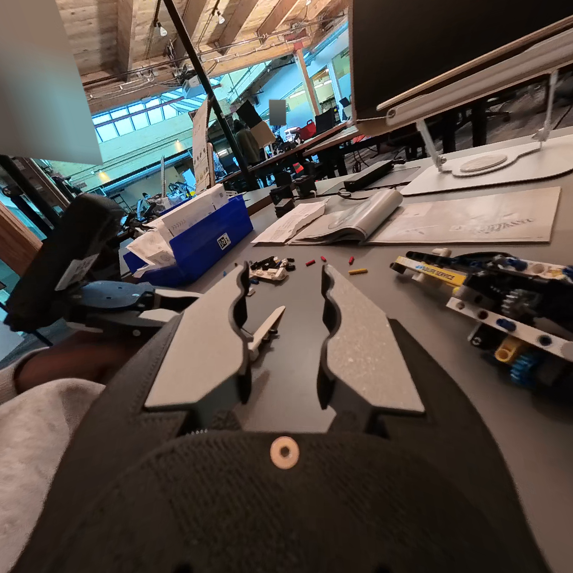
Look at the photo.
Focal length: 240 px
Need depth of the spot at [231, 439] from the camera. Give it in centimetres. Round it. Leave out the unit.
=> 5
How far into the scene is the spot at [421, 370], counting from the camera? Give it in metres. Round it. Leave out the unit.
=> 0.07
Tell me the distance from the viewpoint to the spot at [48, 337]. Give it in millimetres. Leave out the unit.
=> 3167
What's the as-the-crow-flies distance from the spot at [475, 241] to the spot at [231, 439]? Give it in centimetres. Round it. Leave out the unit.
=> 31
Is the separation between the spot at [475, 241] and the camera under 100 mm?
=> No.
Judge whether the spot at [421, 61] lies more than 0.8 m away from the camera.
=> No.
